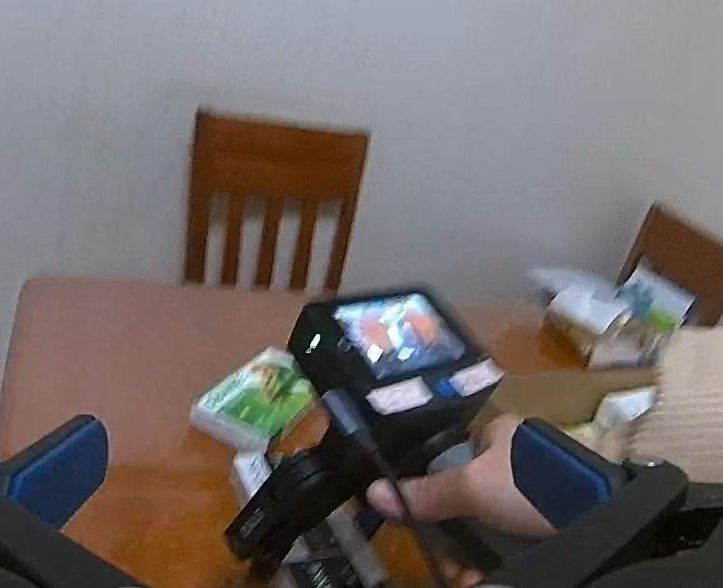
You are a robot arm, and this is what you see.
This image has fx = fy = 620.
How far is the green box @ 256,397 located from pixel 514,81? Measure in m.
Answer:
roughly 1.1 m
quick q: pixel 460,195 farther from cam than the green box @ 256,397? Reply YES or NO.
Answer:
YES
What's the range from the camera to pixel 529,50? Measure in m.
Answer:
roughly 1.4 m
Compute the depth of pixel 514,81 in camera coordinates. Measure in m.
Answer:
roughly 1.4 m
